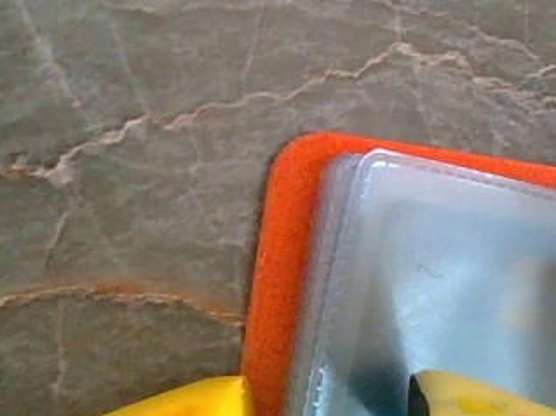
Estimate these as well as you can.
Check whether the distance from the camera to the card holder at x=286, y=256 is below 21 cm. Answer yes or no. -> yes
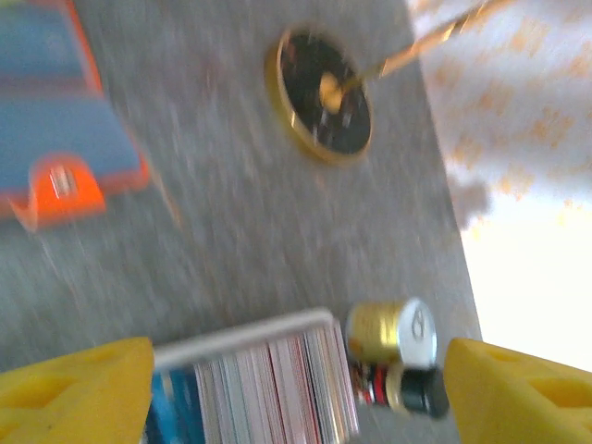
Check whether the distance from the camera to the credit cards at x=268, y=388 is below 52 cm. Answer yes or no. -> yes
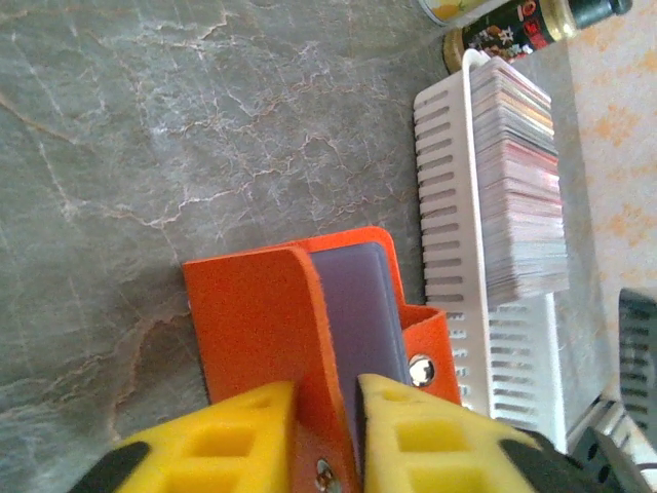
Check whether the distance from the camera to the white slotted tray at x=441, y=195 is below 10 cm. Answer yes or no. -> no
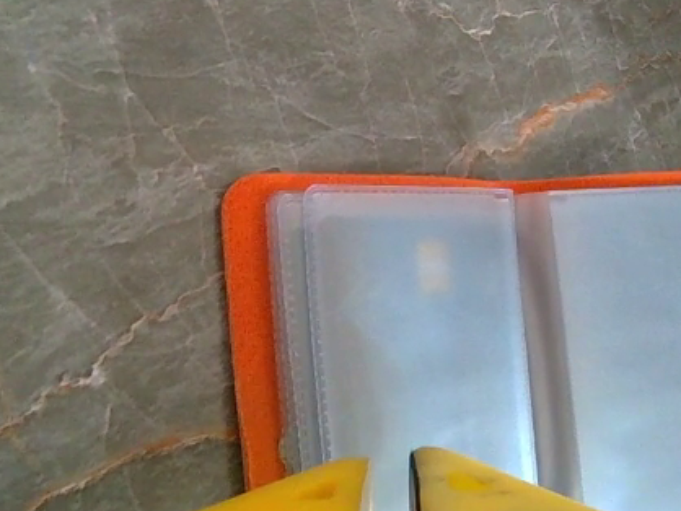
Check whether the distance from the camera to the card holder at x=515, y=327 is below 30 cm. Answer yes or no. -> yes
